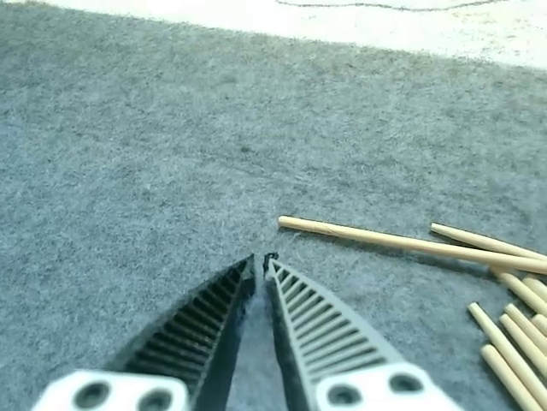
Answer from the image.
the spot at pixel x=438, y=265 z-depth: 17.8 cm.
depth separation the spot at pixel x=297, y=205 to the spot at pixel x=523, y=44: 3.4 cm.
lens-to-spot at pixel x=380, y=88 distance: 24.1 cm.
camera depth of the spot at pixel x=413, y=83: 23.8 cm.
